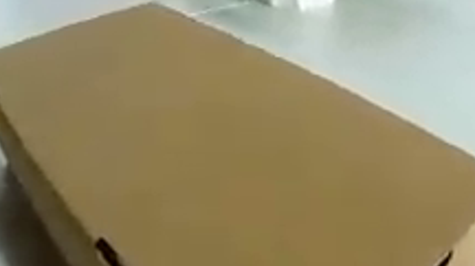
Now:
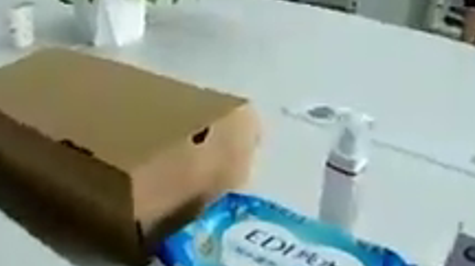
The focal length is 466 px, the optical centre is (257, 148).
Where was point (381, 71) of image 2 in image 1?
out of view
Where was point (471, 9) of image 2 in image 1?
out of view
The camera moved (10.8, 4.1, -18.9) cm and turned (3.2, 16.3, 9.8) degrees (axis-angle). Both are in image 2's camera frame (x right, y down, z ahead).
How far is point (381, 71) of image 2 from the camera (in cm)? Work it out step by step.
Same point in image 1: out of view, so can't triangulate
Estimated depth ≈ 79.2 cm
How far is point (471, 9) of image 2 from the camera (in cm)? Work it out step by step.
Same point in image 1: out of view, so can't triangulate
Estimated depth ≈ 254.0 cm
